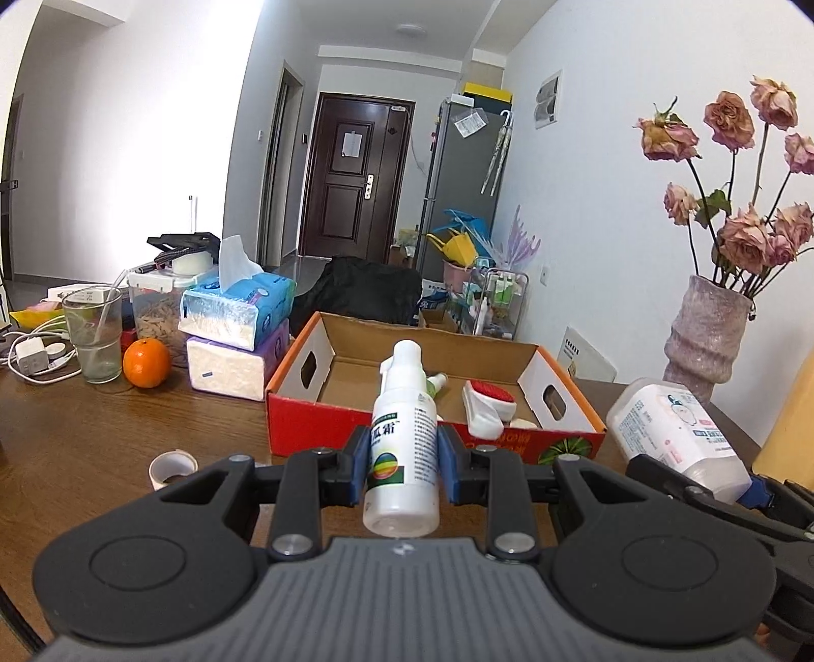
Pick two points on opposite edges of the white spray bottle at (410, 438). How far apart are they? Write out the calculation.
Actual size ≈ 2.3 cm
Edges: (371, 438), (435, 438)
Size in pixels = 435 − 371 = 64 px
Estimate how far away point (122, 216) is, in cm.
224.6
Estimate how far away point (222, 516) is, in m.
0.064
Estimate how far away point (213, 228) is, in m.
2.361
